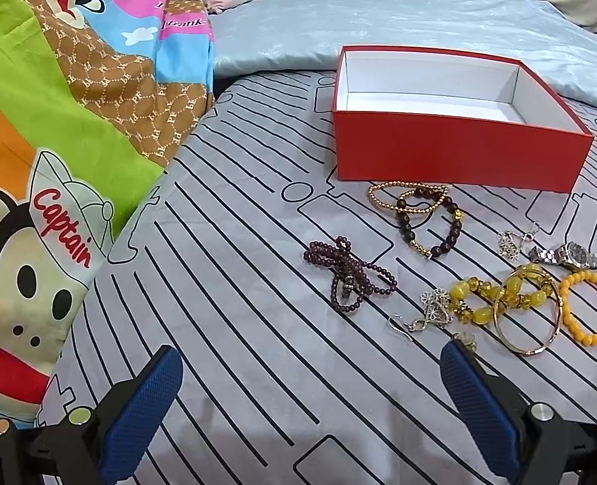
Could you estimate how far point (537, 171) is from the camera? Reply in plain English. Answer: The distance between the camera and point (537, 171) comes out to 22.5 centimetres.
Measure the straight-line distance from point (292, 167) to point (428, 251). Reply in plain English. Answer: Point (292, 167) and point (428, 251) sit about 14.6 centimetres from each other.
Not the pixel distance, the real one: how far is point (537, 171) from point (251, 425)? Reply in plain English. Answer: The estimated distance from point (251, 425) to point (537, 171) is 29.0 centimetres.
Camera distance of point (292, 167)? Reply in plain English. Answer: Measured from the camera, point (292, 167) is 29.7 centimetres away.
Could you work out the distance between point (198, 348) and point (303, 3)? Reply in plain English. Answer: Measured point to point, point (198, 348) and point (303, 3) are 82.6 centimetres apart.
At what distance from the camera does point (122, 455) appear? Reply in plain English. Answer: From the look of it, point (122, 455) is 6.2 centimetres from the camera.
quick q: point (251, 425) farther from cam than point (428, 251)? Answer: No.
